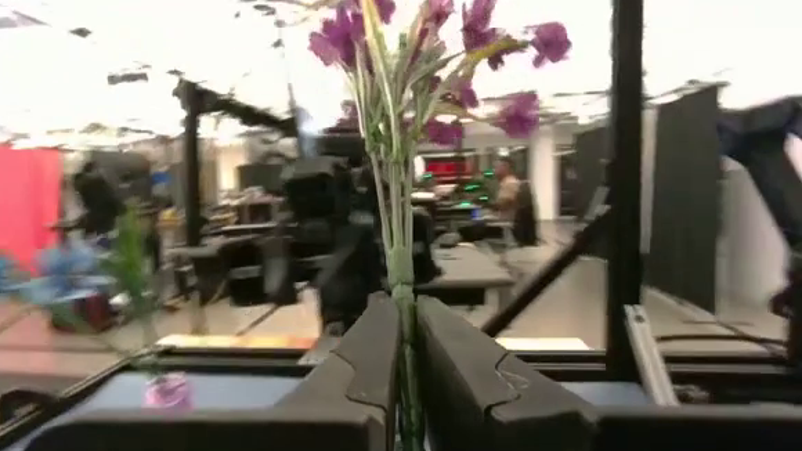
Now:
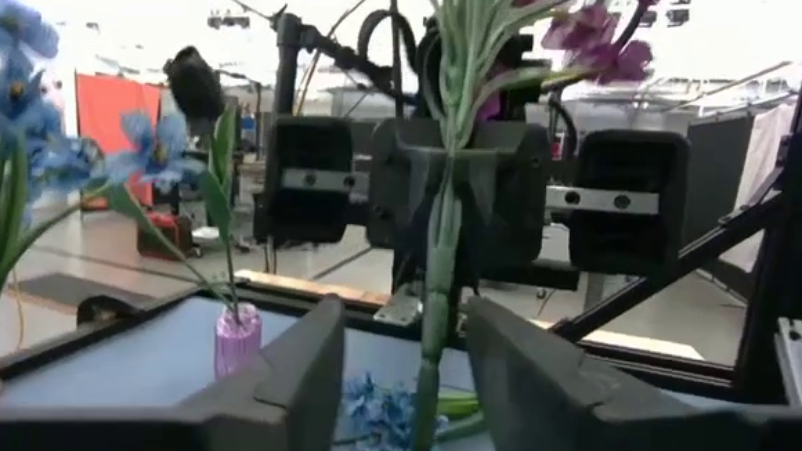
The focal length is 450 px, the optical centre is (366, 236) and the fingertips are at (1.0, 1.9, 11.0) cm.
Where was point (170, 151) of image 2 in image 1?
[84, 267]
